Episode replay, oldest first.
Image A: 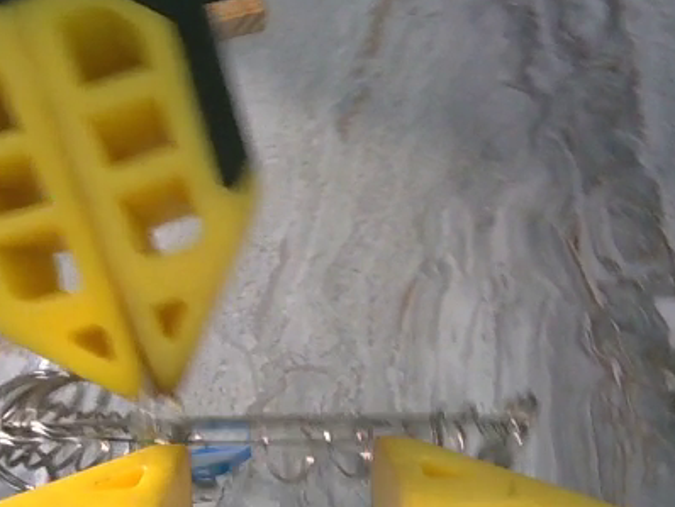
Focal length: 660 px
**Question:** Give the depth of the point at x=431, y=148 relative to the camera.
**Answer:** 0.317 m

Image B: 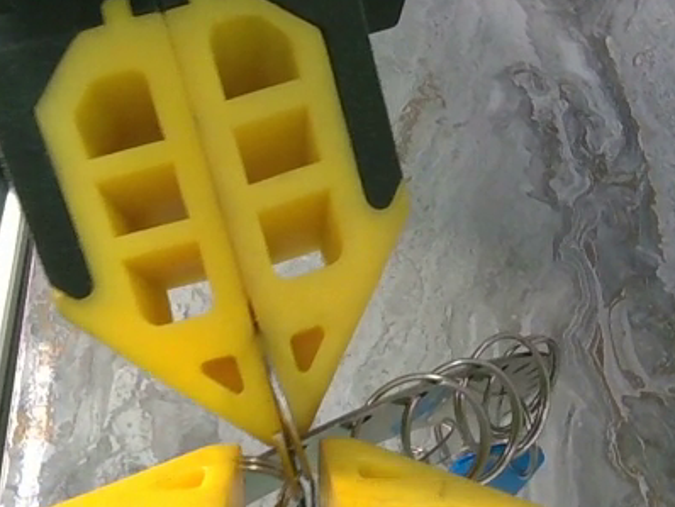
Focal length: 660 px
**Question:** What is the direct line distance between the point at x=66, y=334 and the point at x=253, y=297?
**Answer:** 0.229 m

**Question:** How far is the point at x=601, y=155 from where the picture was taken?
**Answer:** 0.374 m

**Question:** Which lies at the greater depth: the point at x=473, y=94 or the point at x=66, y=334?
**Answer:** the point at x=473, y=94

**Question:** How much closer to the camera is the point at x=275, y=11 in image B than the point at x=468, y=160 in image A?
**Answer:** 0.231 m

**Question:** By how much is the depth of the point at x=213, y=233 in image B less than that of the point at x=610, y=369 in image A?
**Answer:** 0.191 m

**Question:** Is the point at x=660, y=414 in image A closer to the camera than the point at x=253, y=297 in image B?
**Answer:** no

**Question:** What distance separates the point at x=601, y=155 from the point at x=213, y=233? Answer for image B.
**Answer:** 0.332 m

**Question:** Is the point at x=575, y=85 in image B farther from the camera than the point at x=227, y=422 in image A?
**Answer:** yes

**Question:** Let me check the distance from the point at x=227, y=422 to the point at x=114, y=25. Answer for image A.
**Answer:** 0.197 m

